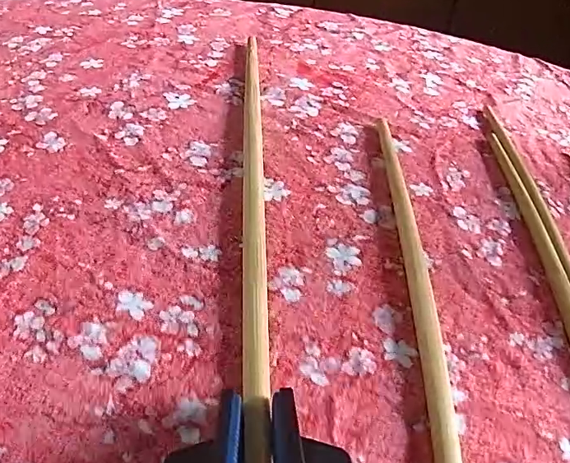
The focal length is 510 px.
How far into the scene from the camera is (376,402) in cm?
13.4

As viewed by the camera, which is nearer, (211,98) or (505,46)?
(211,98)

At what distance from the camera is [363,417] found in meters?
0.131

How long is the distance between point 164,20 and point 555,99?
224mm

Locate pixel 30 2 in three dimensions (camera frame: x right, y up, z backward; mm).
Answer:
(-153, 145, -262)

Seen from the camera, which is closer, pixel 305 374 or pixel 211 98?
pixel 305 374

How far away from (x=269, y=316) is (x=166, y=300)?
0.031 m

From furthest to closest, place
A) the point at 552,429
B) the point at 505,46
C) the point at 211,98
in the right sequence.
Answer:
the point at 505,46 > the point at 211,98 > the point at 552,429

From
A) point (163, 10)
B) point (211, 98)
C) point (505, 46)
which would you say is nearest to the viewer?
point (211, 98)

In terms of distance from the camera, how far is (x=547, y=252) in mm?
173

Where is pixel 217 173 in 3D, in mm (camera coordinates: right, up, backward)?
(-24, 21, -182)

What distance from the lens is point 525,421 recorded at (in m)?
0.134

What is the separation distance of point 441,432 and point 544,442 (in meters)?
0.039

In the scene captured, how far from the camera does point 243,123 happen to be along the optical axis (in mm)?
202

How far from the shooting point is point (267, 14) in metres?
0.268

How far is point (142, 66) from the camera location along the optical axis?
222 millimetres

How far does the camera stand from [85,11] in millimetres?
256

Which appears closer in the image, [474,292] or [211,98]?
[474,292]

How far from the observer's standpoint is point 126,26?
24.6cm

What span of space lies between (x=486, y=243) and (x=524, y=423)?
70 mm

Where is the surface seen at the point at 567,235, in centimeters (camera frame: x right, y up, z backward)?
(11.8, 0.1, -18.9)

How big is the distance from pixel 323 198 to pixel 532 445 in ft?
0.357

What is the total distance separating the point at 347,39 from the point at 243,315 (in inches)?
7.04
